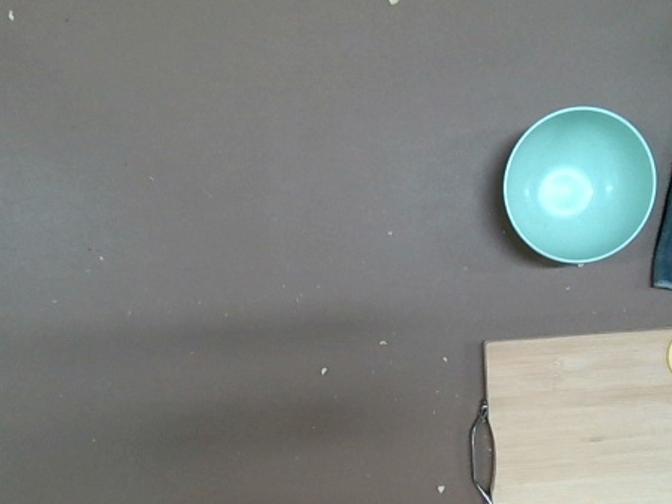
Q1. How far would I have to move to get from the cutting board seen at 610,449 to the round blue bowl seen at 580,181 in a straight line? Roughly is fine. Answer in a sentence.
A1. Measured in 3D, the distance from the cutting board seen at 610,449 to the round blue bowl seen at 580,181 is 27 centimeters.

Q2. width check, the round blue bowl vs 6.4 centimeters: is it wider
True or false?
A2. True

